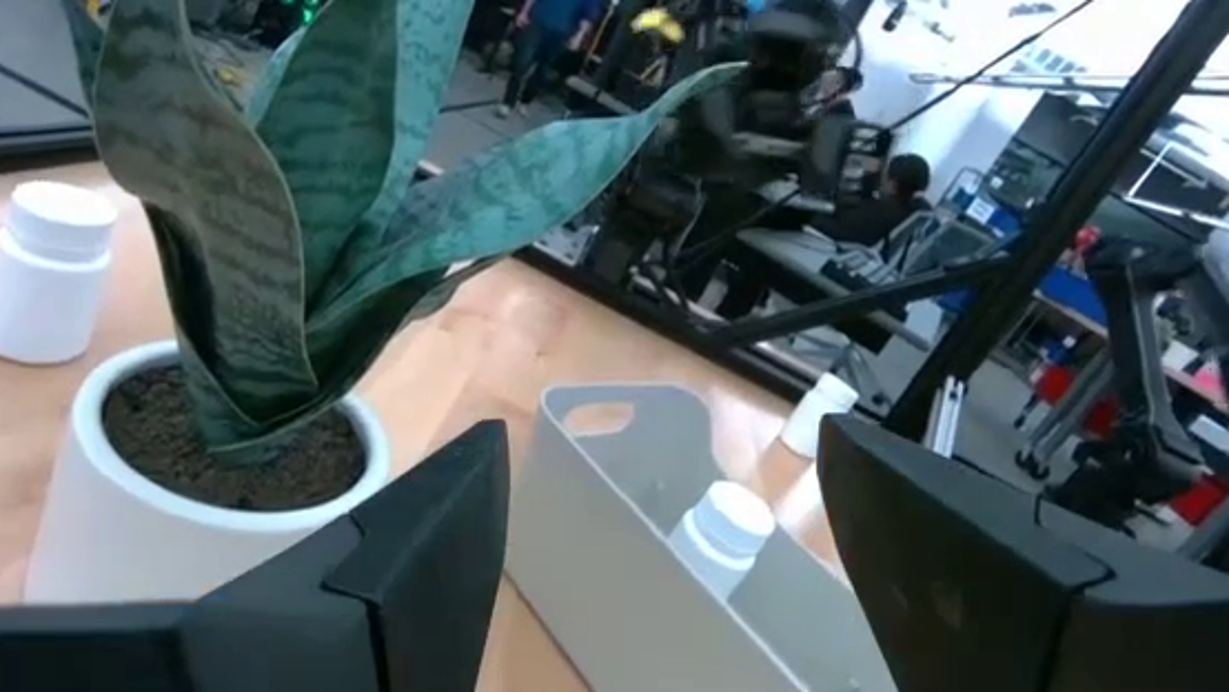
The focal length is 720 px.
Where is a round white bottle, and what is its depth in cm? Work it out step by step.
Pixel: (47, 273)
Opposite edges: (27, 361), (69, 185)
Size in the image = √((69 - 27)² + (361 - 185)²) = 181 px
Real size ≈ 7.9 cm
Depth = focal length × real size / size in the image = 720 × 7.9 / 181 = 31.4 cm
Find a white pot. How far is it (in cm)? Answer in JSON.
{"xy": [136, 542], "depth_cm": 19.6}
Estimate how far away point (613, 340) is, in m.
0.683
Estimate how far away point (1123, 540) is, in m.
0.065
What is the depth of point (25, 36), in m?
2.944
